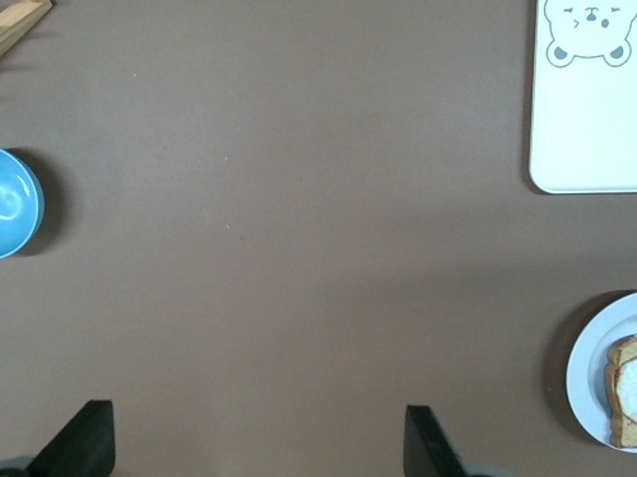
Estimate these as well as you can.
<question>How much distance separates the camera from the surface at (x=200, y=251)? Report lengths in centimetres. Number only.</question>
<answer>62.2</answer>
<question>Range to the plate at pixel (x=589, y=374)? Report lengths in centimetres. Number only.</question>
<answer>65.5</answer>
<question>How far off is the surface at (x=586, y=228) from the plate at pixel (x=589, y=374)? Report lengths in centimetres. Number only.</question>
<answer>19.1</answer>
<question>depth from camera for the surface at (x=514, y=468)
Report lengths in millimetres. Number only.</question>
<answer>686</answer>
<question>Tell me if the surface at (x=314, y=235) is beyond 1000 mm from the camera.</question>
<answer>No.</answer>
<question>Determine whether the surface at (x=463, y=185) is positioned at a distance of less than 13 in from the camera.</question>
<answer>No.</answer>
